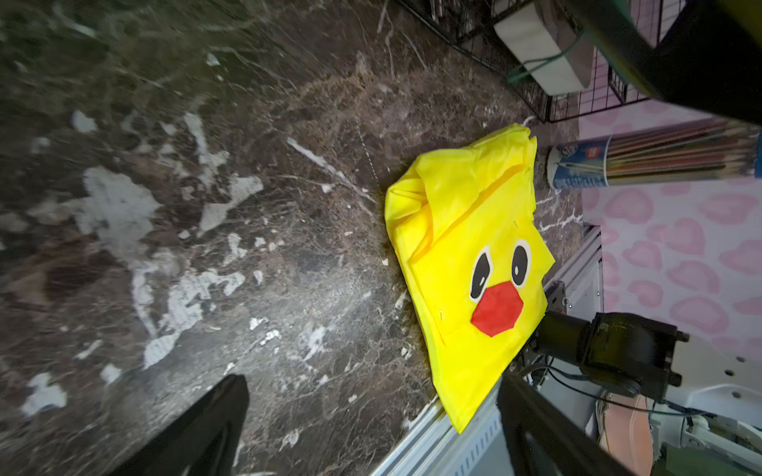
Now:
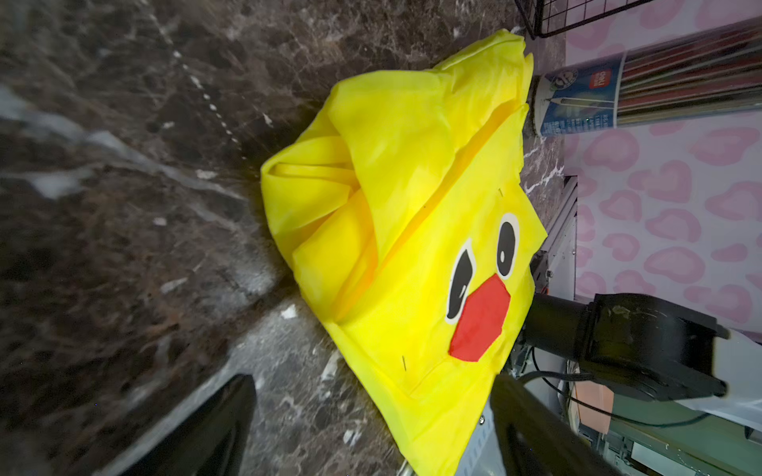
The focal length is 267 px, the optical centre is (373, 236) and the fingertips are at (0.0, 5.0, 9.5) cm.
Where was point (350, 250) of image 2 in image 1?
[420, 232]
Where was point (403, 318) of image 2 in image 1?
[442, 280]
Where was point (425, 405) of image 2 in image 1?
[452, 354]
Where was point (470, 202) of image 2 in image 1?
[487, 222]
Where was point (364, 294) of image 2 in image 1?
[424, 257]
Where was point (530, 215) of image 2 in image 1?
[539, 244]
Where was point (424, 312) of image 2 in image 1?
[456, 284]
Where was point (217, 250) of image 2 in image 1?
[363, 223]
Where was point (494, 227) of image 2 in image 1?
[509, 246]
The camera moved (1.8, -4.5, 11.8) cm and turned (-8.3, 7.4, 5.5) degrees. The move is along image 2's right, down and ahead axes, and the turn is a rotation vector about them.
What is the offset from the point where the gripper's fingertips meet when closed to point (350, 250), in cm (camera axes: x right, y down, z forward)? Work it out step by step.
Same point in image 1: (420, 232)
Lens distortion: small
With the camera's turn undone = (420, 232) rotated by (8.3, -7.4, -5.5) degrees = (383, 190)
Disparity in y = 190 - 250 = -60 px
Pixels from centre = 190 - 236 = -46 px
Depth = (focal length * move down - pixels from centre * move ahead) / disparity = (267 * (-4.5) - (-46) * 11.8) / (-60) = (-1201.5 - (-542.8)) / (-60) = -658.7 / (-60) = 11.0 cm
Right of the camera = (x - centre x) * depth / focal length = (350 - 373) * 11.0 / 267 = -0.9 cm
Down from the camera = (y - centre y) * depth / focal length = (250 - 236) * 11.0 / 267 = 0.6 cm
From the fingertips = (right, down, depth) - fingertips = (-0.9, 0.6, 11.0) - (0.0, 5.0, 9.5) = (-0.9, -4.4, 1.5) cm
Between the fingers? no
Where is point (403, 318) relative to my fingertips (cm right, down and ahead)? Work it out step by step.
Same point in image 1: (442, 280)
Lens distortion: small
With the camera's turn undone = (442, 280) rotated by (8.3, -7.4, -5.5) degrees = (408, 235)
Disparity in y = 235 - 318 = -83 px
Pixels from centre = 235 - 236 = -1 px
Depth = (focal length * move down - pixels from centre * move ahead) / disparity = (267 * (-4.5) - (-1) * 11.8) / (-83) = (-1201.5 - (-11.8)) / (-83) = -1189.7 / (-83) = 14.3 cm
Right of the camera ~ 1.6 cm
Down from the camera ~ 4.1 cm
From the fingertips = (right, down, depth) - fingertips = (1.6, 4.1, 14.3) - (0.0, 5.0, 9.5) = (1.6, -0.9, 4.8) cm
Between the fingers? no
